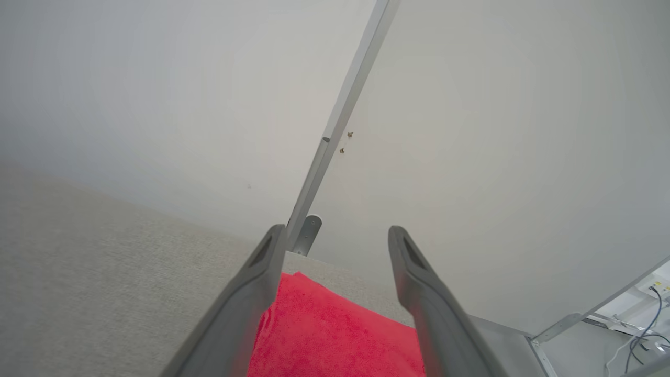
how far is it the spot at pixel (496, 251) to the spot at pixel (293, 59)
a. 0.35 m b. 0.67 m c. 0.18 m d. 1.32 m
b
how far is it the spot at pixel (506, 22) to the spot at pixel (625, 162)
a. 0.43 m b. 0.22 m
a
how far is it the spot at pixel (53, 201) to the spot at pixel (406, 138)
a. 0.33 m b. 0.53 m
b
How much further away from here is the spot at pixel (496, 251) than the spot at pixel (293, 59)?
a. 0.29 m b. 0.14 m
a
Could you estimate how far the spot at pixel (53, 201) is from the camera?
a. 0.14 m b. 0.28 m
b
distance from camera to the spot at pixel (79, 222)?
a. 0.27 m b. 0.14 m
a
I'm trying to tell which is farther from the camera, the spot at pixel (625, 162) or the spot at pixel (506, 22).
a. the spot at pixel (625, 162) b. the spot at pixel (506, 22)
a
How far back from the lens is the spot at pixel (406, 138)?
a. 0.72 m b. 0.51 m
b
